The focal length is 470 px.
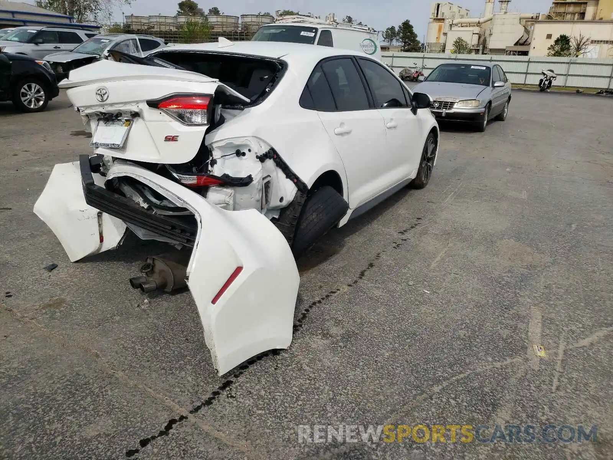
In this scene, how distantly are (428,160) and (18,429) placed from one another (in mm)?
5314

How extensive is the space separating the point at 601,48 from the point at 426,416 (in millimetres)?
62167

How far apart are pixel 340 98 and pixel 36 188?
155 inches

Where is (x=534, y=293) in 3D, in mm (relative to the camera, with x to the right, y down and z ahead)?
(1751, 490, 3596)

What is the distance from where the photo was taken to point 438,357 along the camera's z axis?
9.15 feet

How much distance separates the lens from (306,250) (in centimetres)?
345

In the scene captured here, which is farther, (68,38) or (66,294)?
(68,38)

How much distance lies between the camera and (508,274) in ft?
12.8

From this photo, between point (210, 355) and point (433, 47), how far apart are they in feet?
278

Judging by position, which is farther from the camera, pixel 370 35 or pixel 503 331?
pixel 370 35

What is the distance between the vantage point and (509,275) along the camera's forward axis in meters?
3.89

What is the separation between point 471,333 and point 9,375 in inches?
107

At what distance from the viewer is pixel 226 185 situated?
2.88m

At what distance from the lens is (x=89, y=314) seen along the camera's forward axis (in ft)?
10.2

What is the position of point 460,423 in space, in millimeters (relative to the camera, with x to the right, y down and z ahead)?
(761, 954, 2314)

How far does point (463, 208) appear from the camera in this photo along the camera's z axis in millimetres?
5582

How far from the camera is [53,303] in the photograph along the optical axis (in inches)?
127

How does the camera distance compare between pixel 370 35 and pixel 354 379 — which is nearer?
pixel 354 379

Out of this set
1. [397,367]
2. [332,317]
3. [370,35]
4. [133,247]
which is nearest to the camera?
[397,367]

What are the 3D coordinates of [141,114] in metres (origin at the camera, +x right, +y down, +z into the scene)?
(-1.01, -0.71, 2.87)

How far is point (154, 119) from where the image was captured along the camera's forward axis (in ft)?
9.23

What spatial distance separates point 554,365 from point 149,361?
2.35m

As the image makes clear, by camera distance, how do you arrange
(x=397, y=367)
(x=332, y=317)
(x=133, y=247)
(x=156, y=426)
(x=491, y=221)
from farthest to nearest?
1. (x=491, y=221)
2. (x=133, y=247)
3. (x=332, y=317)
4. (x=397, y=367)
5. (x=156, y=426)
